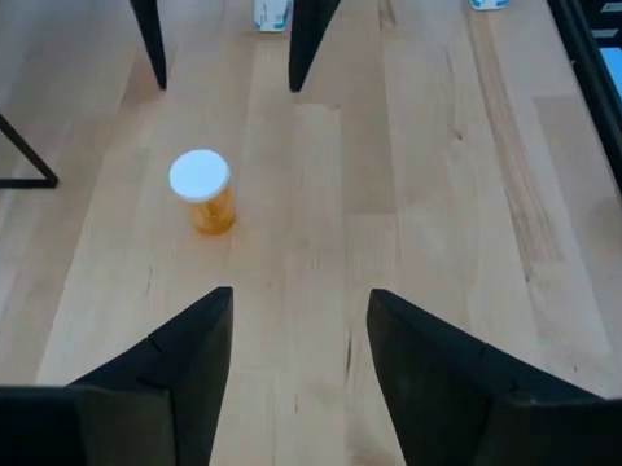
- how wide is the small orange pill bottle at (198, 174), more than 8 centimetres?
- No
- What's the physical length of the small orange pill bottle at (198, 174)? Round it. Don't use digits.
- Seven centimetres
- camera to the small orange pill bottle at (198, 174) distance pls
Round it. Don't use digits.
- Thirty-two centimetres
